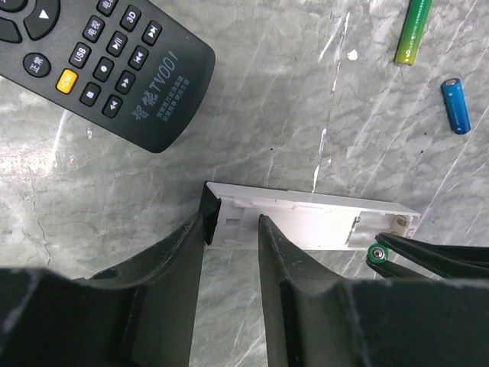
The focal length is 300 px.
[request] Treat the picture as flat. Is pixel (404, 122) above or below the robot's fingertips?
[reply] Above.
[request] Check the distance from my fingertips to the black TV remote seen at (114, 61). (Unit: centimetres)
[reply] About 8.6 cm.
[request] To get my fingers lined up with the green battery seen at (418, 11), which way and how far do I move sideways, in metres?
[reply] 0.102 m right.
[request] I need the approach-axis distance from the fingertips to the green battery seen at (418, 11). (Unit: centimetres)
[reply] About 10.0 cm.
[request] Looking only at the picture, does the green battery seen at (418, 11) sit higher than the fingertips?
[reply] Yes.
